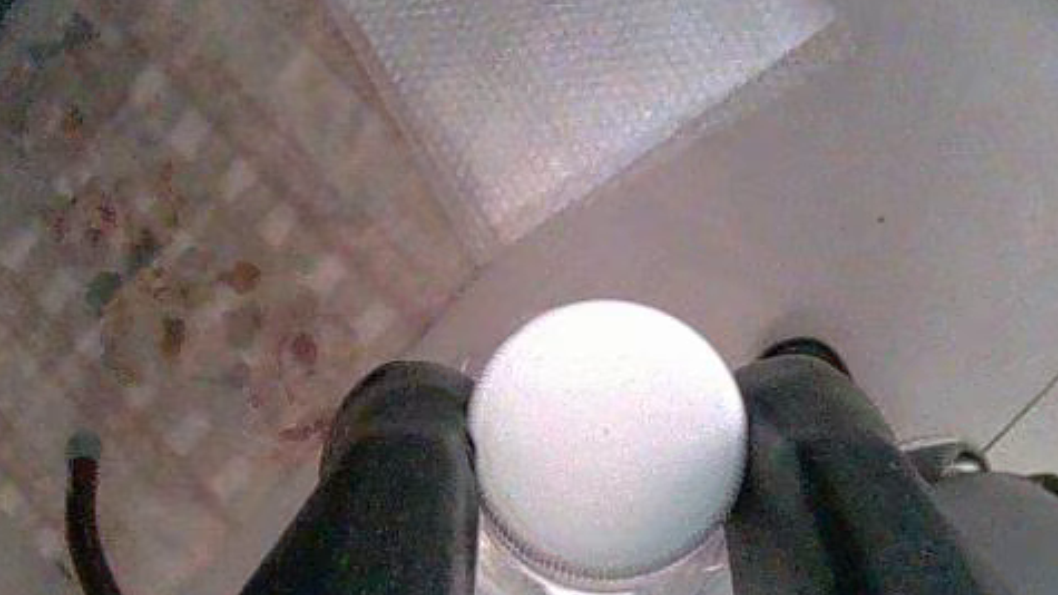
The real-world width of the white cap is close to 2.6 centimetres.
